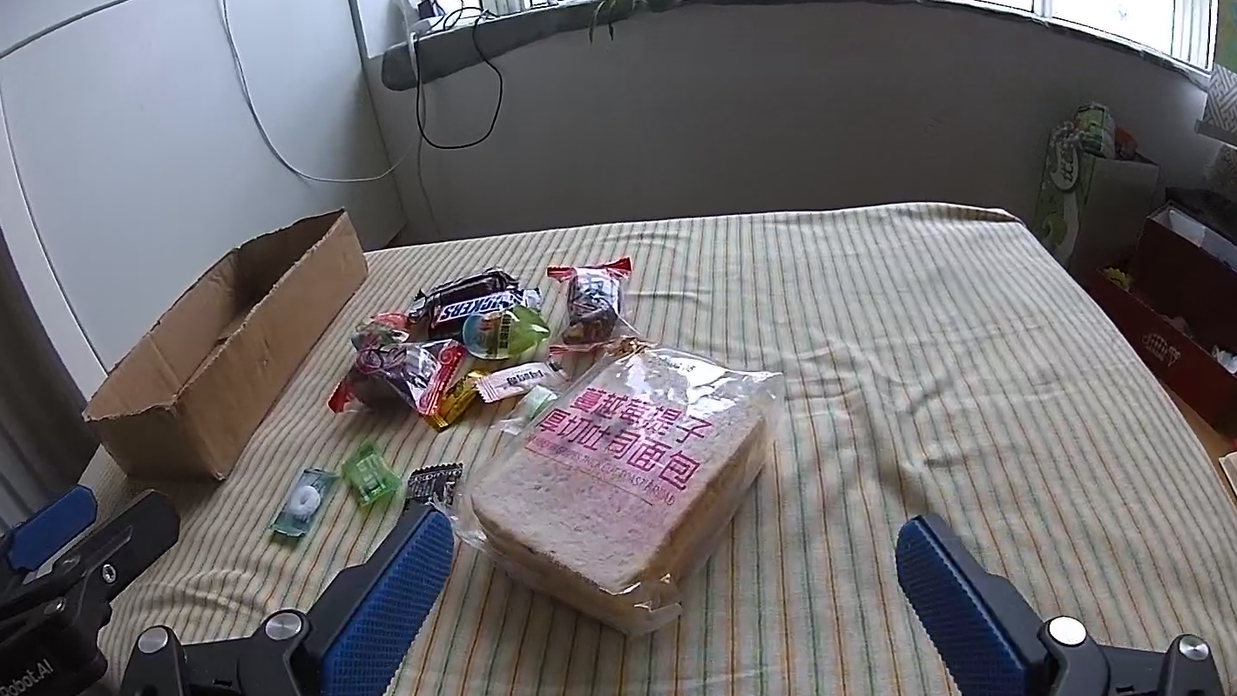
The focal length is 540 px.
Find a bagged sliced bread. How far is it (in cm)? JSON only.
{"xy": [616, 493], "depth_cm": 17.5}
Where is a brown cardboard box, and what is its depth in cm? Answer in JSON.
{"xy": [219, 395], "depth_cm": 23.5}
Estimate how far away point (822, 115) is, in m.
0.714
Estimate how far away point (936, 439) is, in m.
0.226
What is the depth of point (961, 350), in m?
0.275
